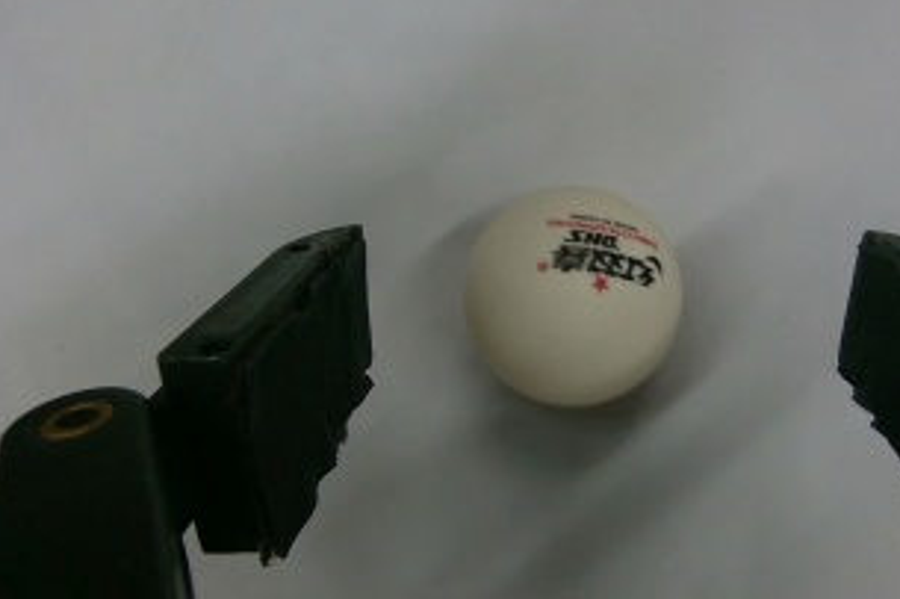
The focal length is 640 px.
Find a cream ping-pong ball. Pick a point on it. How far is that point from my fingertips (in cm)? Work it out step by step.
Where the fingertips would meet: pixel (607, 282), depth ≈ 11.2 cm
Cream ping-pong ball: pixel (573, 281), depth ≈ 9.8 cm
Forward = object depth - fingertip depth = 9.8 - 11.2 = -1.4 cm
Right of the fingertips ≈ -0.6 cm
Down from the fingertips ≈ -0.1 cm
Distance = sqrt(forward^2 + right^2 + down^2) = sqrt((-1.4)^2 + (-0.6)^2 + (-0.1)^2) = 1.5 cm
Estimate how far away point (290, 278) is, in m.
0.080
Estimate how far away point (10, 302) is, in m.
0.140
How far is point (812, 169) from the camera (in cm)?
14.1
